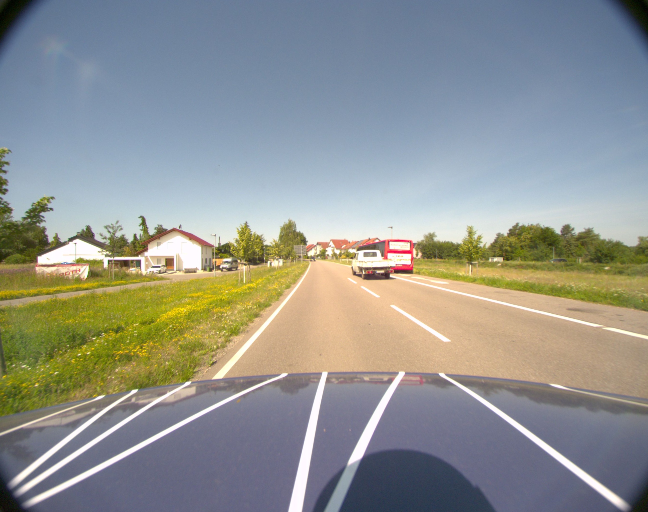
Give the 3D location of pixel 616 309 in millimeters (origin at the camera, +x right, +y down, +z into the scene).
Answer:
(8892, 1560, 6959)

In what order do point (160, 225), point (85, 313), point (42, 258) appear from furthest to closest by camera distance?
point (160, 225) → point (42, 258) → point (85, 313)

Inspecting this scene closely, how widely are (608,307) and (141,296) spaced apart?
19.7 metres

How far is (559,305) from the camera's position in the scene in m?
7.39

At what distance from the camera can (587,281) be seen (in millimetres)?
29572

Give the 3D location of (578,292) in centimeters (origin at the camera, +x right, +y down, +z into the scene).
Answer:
(931, 126, 838)

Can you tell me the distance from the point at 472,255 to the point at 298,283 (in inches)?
503

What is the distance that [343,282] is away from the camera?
1430cm

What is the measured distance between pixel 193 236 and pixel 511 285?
5262 cm

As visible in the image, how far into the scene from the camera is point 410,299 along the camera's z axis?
8532 millimetres

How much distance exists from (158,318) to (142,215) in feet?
232

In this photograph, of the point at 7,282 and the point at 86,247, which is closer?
the point at 7,282

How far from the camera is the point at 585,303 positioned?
777cm

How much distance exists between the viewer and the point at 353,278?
16369 mm

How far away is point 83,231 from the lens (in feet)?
232

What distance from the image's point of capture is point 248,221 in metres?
71.6

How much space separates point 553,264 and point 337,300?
65396mm

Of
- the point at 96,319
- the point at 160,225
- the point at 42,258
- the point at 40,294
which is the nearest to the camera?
the point at 96,319

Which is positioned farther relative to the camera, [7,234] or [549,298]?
[549,298]

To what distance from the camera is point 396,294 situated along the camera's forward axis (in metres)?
9.65

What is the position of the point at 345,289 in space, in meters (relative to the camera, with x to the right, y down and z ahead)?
(1.05, 1.56, 11.61)

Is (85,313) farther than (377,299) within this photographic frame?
Yes

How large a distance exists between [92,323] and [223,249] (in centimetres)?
6860
